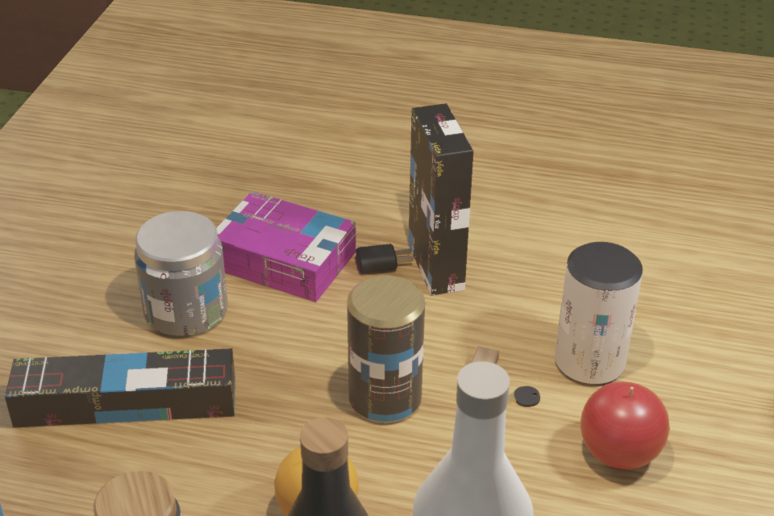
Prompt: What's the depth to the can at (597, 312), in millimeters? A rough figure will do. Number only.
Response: 1054

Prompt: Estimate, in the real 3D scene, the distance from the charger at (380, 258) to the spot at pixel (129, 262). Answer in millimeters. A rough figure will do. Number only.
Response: 259

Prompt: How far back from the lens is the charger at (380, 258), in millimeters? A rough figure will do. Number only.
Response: 1225

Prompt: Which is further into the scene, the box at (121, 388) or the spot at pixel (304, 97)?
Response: spot at pixel (304, 97)

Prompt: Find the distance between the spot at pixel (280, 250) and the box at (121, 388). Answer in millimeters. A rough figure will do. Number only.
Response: 228

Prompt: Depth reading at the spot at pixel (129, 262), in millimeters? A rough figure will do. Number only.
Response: 1247

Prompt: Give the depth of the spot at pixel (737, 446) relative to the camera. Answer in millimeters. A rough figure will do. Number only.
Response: 1057

